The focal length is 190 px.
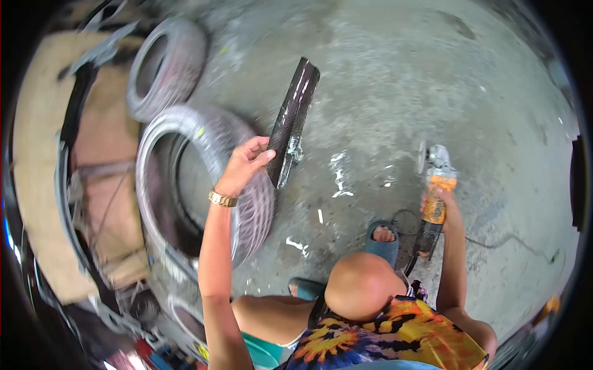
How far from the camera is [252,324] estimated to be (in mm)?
385

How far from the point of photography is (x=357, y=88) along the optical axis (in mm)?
544

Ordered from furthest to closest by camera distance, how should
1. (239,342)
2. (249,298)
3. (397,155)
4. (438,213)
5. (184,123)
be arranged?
(397,155)
(184,123)
(249,298)
(438,213)
(239,342)

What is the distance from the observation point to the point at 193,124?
47.7 cm

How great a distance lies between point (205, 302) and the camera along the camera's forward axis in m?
0.288

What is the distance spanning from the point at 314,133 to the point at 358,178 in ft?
0.682

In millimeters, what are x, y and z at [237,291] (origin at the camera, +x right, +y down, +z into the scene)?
(-312, 589, 866)

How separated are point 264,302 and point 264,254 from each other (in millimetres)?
337

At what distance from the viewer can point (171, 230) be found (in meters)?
0.826

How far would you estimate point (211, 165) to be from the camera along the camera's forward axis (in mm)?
478

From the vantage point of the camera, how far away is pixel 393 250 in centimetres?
54.2

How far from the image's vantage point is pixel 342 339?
19.9 centimetres

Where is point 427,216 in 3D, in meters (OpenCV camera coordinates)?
(0.294, 0.077, 0.343)

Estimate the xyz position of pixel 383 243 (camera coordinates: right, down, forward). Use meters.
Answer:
(0.283, 0.198, 0.547)

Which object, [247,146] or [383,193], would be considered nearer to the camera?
[247,146]

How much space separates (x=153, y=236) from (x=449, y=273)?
107.1 centimetres

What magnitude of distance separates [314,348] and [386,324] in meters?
0.118

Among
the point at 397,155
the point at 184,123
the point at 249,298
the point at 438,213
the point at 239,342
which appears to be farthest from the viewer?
the point at 397,155

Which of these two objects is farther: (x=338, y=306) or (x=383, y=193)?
(x=383, y=193)

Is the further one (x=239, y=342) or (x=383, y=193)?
(x=383, y=193)

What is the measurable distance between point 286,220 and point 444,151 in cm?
56.8

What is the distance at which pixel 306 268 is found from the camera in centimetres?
71.0

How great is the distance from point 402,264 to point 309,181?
1.551ft
